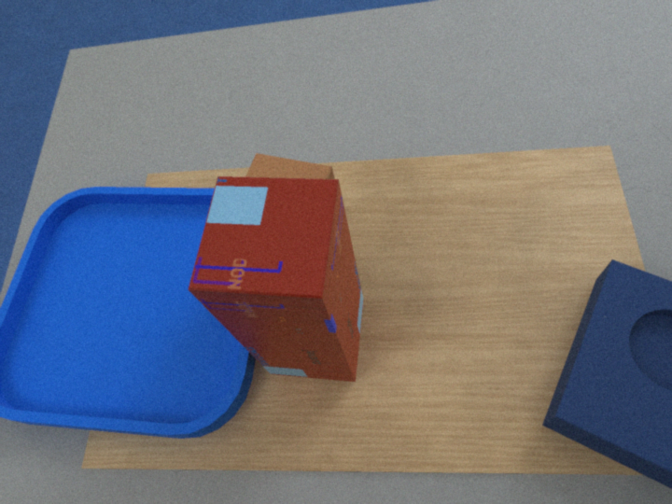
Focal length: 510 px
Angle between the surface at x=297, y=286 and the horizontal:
0°
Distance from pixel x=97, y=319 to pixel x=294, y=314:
21 centimetres
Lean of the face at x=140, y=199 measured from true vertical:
2°
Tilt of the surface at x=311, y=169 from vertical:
90°
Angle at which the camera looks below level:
62°
